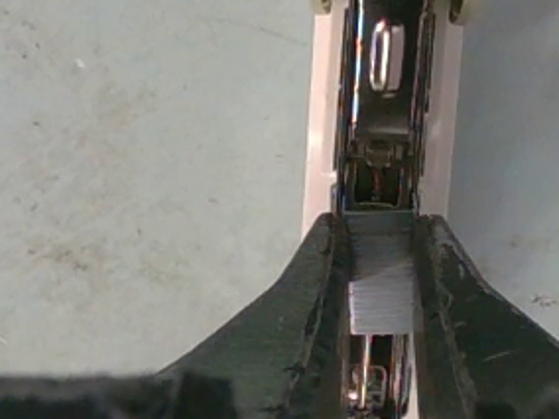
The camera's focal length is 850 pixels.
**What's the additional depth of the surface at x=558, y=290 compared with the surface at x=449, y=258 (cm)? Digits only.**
6.5

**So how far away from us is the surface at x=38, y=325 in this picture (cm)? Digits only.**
19.8

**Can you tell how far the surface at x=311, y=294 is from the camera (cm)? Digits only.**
10.5

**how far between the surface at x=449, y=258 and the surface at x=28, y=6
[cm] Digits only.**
11.2

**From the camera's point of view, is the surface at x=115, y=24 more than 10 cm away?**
yes

